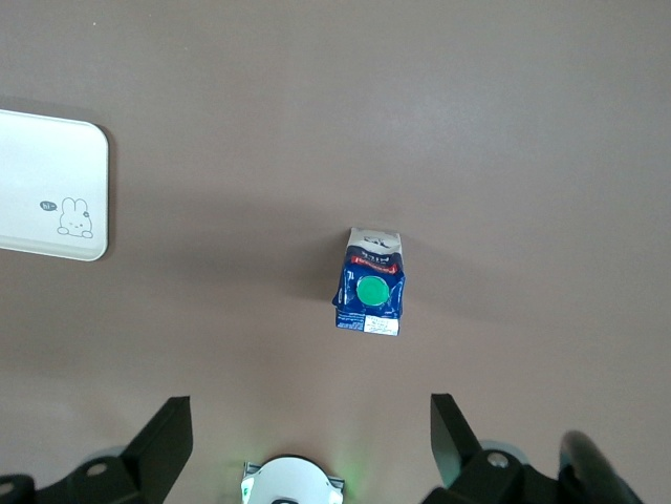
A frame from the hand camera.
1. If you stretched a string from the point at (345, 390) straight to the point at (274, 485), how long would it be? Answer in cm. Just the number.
20.3
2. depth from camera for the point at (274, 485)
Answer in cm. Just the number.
69.0
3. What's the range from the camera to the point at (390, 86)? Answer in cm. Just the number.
58.0
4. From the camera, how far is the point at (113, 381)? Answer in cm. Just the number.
72.7
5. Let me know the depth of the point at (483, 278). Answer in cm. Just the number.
63.7
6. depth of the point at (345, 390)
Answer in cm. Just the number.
69.9
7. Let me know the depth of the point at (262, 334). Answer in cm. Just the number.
68.5
